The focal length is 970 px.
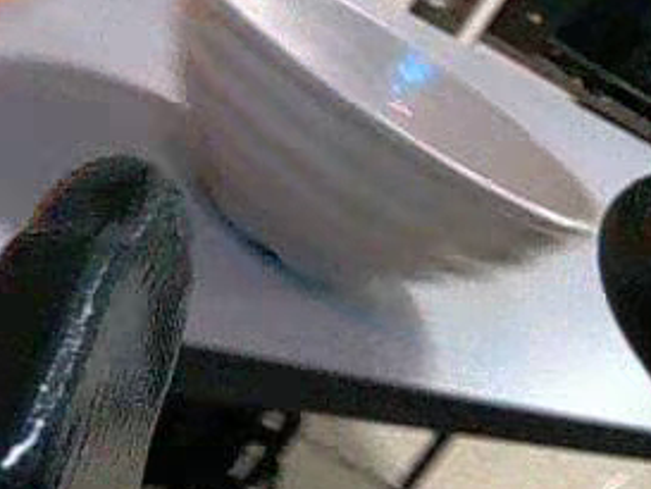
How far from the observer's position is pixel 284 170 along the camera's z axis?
0.269m

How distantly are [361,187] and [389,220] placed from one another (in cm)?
1.2

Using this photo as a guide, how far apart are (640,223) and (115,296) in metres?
0.053

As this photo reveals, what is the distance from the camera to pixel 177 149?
320mm

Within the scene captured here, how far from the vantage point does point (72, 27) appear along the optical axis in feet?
1.178

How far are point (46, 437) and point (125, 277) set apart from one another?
0.059 feet

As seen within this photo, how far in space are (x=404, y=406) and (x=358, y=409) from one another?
1.6cm

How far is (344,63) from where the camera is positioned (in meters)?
0.365

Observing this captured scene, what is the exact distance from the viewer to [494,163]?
368 mm

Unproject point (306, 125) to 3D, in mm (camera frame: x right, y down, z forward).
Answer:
(-6, -32, 254)

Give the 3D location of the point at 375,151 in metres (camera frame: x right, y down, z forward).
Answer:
(0.012, -0.024, 0.245)

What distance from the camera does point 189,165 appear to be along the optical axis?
0.313 meters

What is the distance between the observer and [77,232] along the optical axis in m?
0.079

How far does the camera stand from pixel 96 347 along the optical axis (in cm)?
6.9

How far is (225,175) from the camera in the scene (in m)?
0.295

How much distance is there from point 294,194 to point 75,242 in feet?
0.639

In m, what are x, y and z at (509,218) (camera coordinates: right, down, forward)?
(0.046, -0.007, 0.245)
